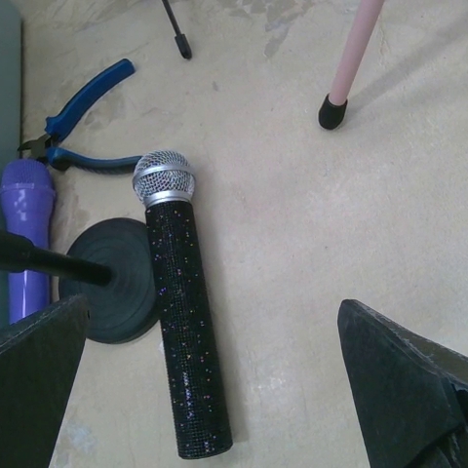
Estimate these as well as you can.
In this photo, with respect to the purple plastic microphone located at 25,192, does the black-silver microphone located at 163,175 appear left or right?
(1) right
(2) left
1
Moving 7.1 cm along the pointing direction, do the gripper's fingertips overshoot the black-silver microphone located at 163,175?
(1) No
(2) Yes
1
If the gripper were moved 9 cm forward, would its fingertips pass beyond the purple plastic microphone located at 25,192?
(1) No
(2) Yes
1
